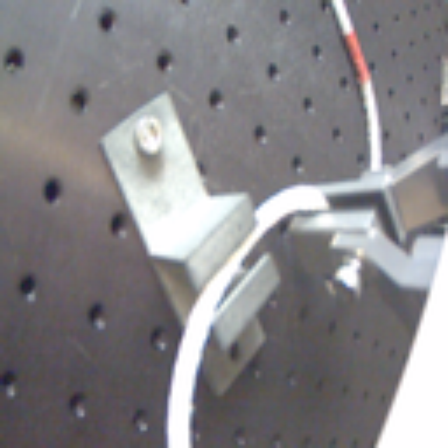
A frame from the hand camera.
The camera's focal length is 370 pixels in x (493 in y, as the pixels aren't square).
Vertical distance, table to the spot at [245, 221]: 28 mm
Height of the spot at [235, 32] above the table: 0 mm
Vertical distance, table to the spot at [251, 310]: 28 mm
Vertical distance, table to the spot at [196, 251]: 28 mm
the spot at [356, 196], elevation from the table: 48 mm
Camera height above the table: 122 mm
